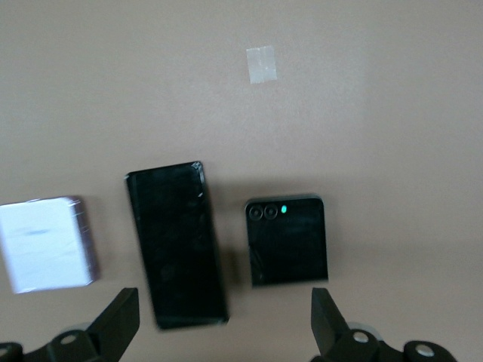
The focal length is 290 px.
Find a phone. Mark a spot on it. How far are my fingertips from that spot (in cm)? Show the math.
Where the fingertips would meet: at (225, 294), depth ≈ 16.4 cm
Phone: at (168, 195), depth ≈ 26.4 cm
Forward = object depth - fingertip depth = 26.4 - 16.4 = 10.0 cm
Right of the fingertips ≈ -5.8 cm
Down from the fingertips ≈ -5.2 cm
Distance = √(forward² + right² + down²) = √(10.0² + (-5.8)² + (-5.2)²) = 12.7 cm
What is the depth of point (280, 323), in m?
0.293
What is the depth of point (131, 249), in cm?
28.5
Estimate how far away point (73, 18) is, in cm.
25.3
